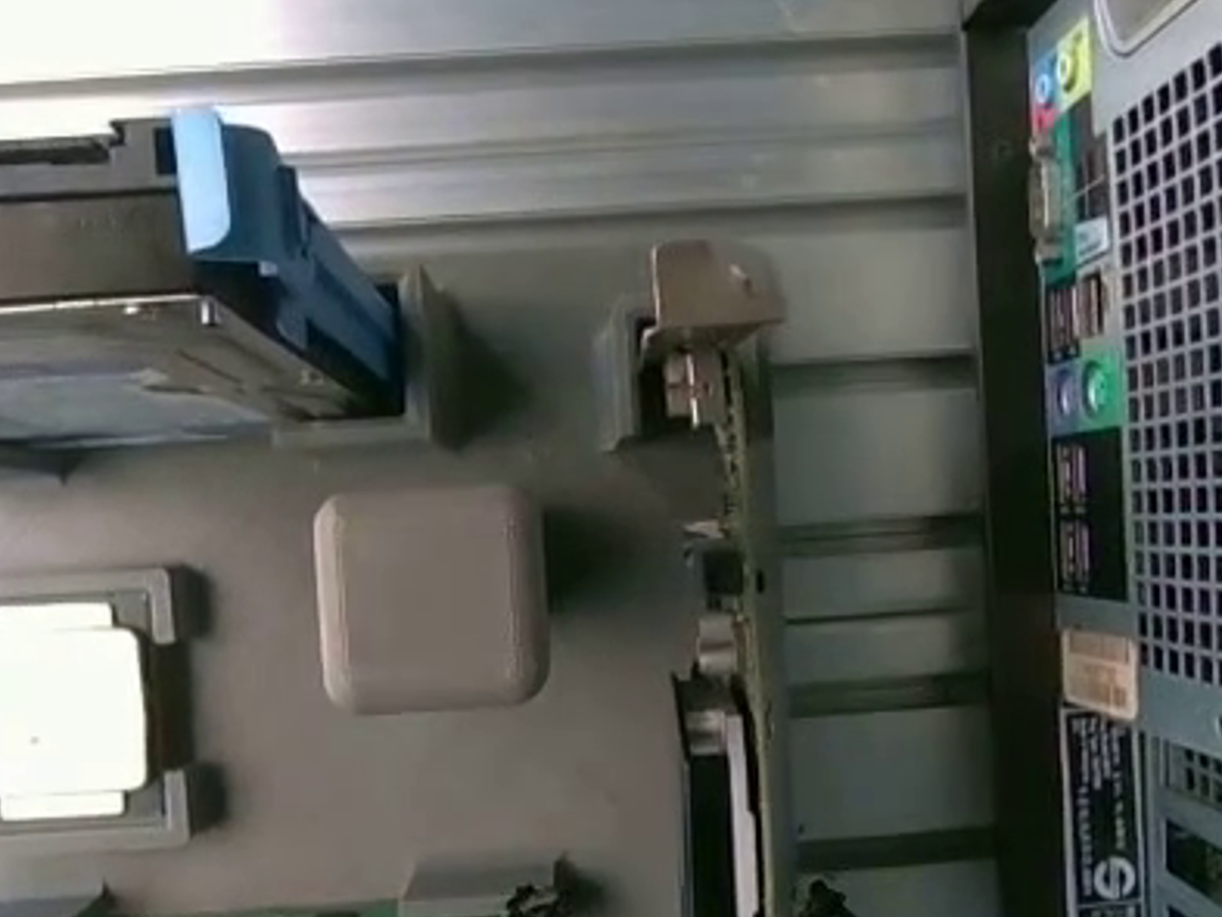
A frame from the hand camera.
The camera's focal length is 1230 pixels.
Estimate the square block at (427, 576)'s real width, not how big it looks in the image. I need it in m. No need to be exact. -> Approximately 0.03 m.
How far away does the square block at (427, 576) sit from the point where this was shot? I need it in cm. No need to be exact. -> Approximately 16 cm.
